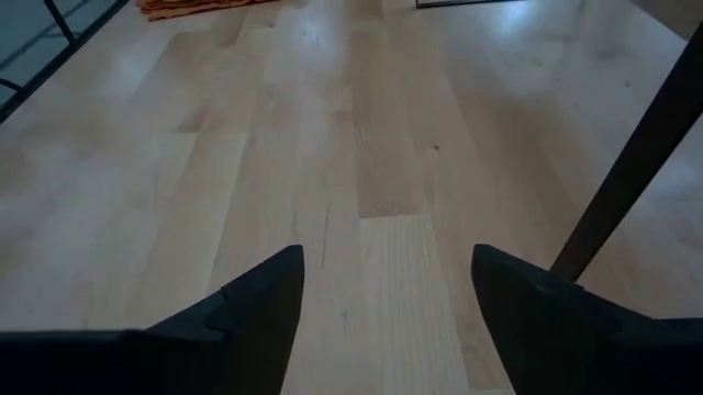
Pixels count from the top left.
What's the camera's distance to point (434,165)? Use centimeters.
24.9cm
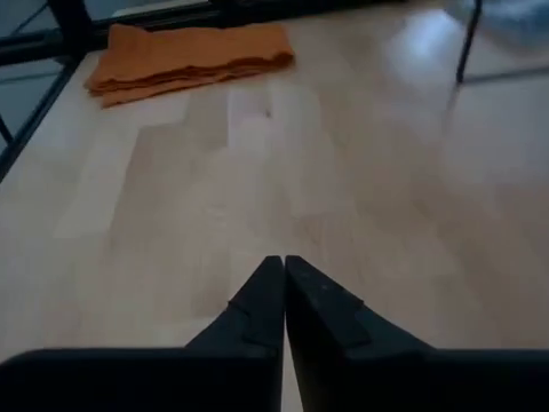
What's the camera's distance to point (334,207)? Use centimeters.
25.2cm
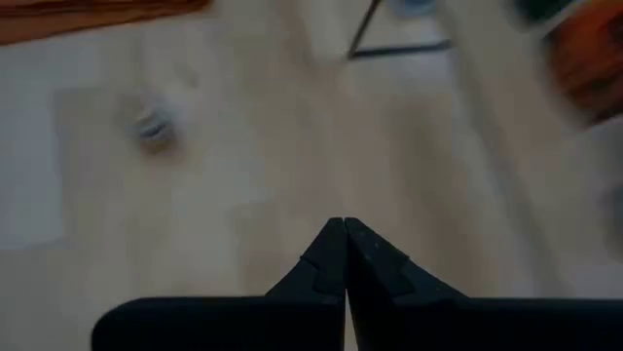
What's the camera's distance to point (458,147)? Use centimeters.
35.7cm
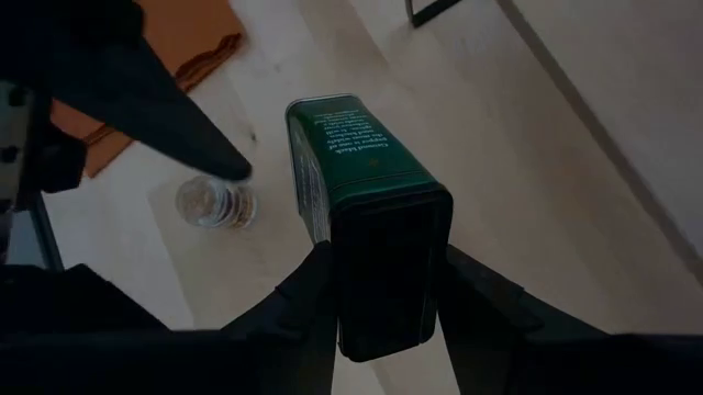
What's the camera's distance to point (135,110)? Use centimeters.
10.4cm
